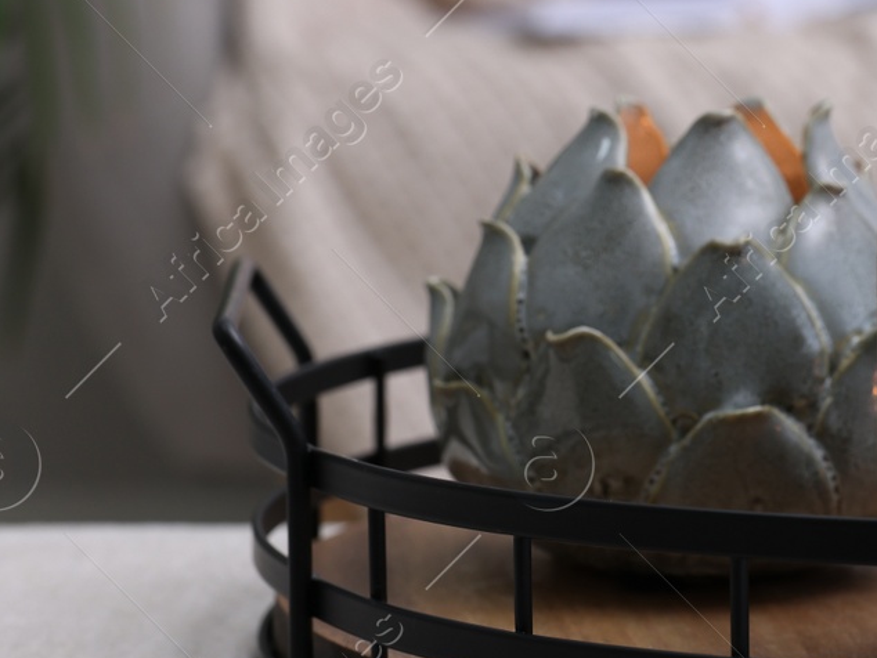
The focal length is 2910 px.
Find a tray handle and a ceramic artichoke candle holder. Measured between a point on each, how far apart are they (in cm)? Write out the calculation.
Tray handle: pixel (255, 365), depth: about 55.4 cm
Ceramic artichoke candle holder: pixel (670, 321), depth: about 59.0 cm
Difference across the image: about 7.8 cm
Depth difference = 59.0 - 55.4 = 3.6 cm
Distance = sqrt(difference across the image^2 + depth difference^2) = sqrt(7.8^2 + 3.6^2) = 8.6 cm
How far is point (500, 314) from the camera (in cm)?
61.0
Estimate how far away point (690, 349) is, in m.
0.590
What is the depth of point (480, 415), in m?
0.613
